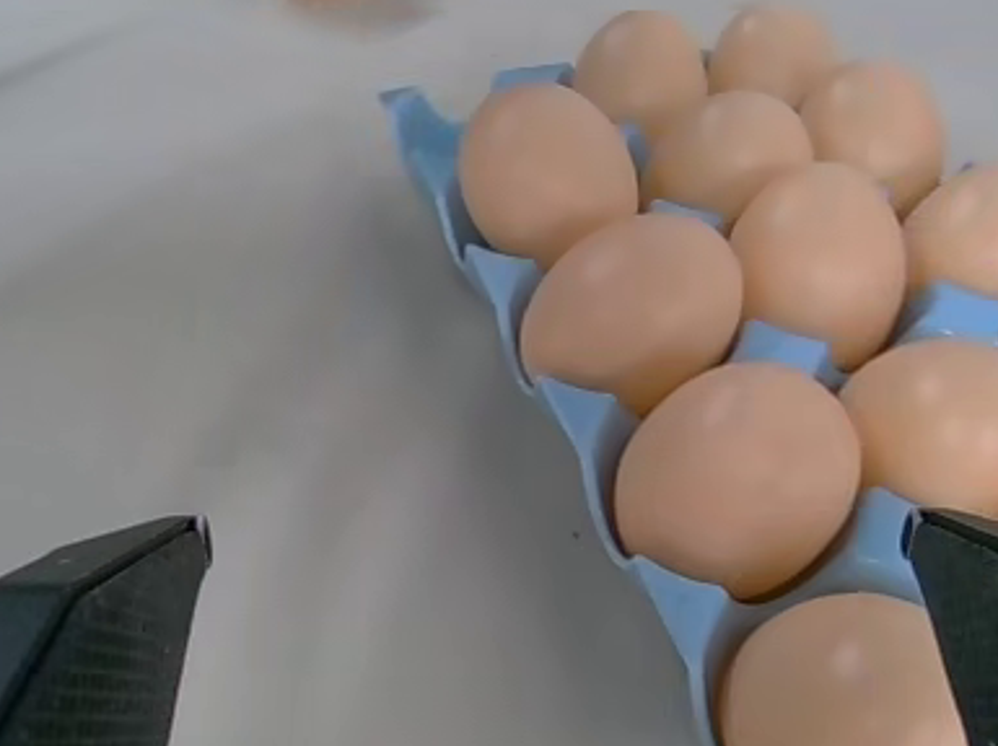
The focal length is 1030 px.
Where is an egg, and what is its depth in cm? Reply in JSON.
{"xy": [737, 480], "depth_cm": 17.8}
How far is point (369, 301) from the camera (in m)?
0.269
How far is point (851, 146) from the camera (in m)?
0.264
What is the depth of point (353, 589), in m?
0.206
